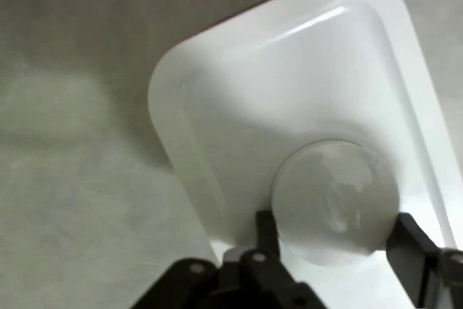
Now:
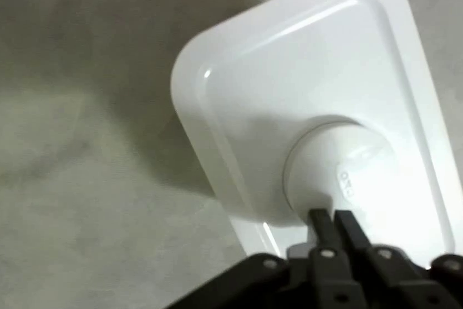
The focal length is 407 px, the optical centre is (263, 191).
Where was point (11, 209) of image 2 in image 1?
[73, 188]
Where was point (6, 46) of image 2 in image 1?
[72, 42]
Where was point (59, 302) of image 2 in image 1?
[111, 274]
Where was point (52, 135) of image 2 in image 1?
[109, 122]
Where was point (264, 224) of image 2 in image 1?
moved
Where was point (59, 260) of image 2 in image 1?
[112, 236]
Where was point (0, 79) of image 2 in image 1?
[66, 71]
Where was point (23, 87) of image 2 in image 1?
[85, 78]
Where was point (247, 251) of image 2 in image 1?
moved
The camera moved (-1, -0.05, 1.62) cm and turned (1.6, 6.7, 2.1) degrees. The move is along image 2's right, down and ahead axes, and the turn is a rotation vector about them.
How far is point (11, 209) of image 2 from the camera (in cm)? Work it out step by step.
In image 1: (73, 188)
Lens distortion: small
Without the rotation = (73, 188) rotated by (-1.6, -6.7, -2.1) degrees = (12, 208)
Disparity in x = 12 − 11 = 1 px, too small to triangulate
Depth ≈ 33.0 cm
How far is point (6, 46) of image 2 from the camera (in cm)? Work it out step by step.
In image 1: (72, 42)
Lens distortion: small
Without the rotation = (72, 42) rotated by (-1.6, -6.7, -2.1) degrees = (7, 54)
Disparity in y = 54 − 46 = 8 px, too small to triangulate
Depth ≈ 29.2 cm
